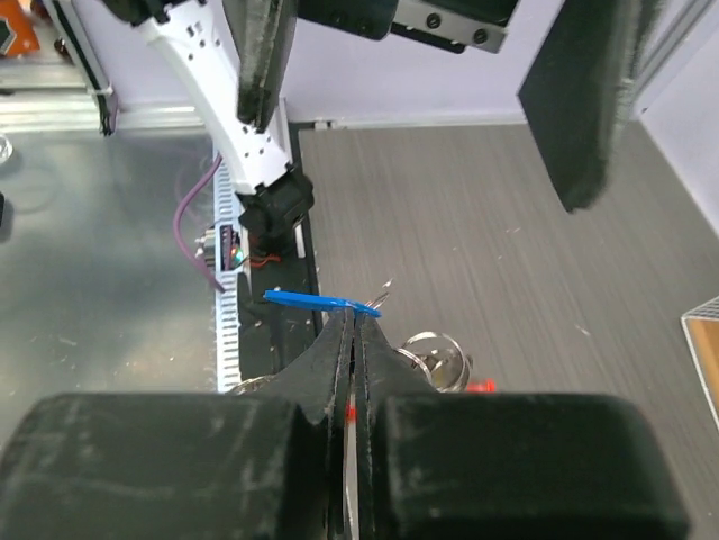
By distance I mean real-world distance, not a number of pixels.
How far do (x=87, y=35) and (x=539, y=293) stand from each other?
2.502 feet

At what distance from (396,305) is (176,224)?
0.326 meters

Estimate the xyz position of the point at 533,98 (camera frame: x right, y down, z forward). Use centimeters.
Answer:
(6.2, -6.2, 15.9)

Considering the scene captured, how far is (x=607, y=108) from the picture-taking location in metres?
0.118

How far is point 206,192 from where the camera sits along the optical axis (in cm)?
68.1

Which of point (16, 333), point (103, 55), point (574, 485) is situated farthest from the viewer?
point (103, 55)

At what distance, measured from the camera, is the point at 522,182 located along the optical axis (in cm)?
76.6

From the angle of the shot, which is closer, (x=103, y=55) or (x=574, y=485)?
(x=574, y=485)

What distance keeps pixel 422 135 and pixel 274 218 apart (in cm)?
39.2

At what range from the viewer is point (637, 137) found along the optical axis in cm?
86.2

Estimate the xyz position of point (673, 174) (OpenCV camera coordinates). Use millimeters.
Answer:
(587, -178, 818)

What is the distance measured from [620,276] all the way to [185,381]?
654 mm

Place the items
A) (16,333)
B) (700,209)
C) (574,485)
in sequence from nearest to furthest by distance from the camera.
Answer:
(574,485) → (16,333) → (700,209)

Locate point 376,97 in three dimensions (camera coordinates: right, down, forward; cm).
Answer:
(2.9, -32.3, 82.3)

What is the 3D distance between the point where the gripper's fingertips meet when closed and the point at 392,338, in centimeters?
45.6

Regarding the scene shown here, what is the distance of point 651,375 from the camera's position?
23.98 inches

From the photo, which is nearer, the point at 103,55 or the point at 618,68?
the point at 618,68

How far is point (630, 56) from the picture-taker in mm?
120

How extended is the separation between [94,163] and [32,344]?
0.984ft

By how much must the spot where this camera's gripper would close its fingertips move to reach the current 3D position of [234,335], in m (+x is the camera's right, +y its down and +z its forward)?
(-0.163, 0.068, 0.424)

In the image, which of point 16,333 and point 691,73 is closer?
point 16,333

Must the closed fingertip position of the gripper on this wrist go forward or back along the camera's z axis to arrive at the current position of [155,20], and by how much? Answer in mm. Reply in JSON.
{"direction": "forward", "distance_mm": 247}

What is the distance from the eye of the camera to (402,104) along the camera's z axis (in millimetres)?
846

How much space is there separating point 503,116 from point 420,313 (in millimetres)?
466

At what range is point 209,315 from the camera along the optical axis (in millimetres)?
584

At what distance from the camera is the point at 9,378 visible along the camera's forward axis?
1.699 feet

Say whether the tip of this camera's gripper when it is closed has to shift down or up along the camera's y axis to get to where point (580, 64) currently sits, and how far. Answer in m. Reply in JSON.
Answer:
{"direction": "up", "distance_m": 0.080}
